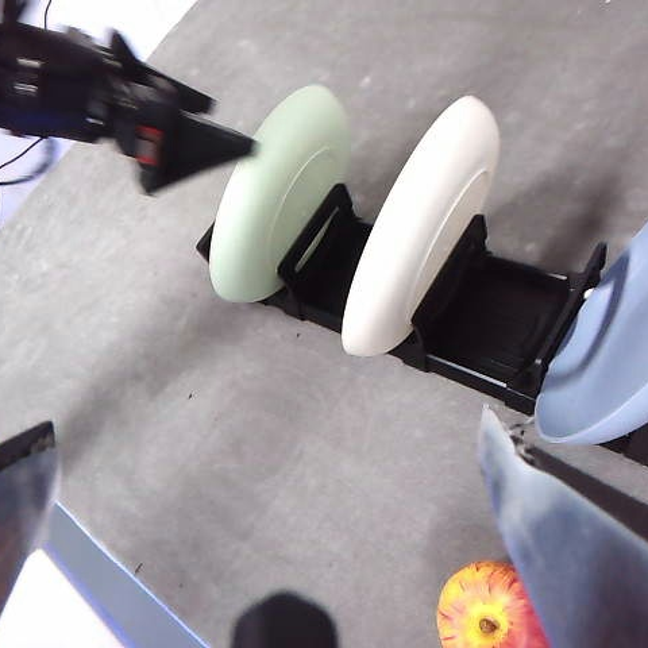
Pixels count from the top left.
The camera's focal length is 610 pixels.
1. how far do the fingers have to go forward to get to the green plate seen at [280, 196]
354 mm
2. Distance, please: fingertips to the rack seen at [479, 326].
405 mm
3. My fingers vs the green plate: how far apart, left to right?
right by 5 mm
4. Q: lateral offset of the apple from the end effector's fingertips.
right by 18 mm
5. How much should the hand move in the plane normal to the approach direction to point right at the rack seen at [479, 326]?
right by 169 mm, then down by 112 mm
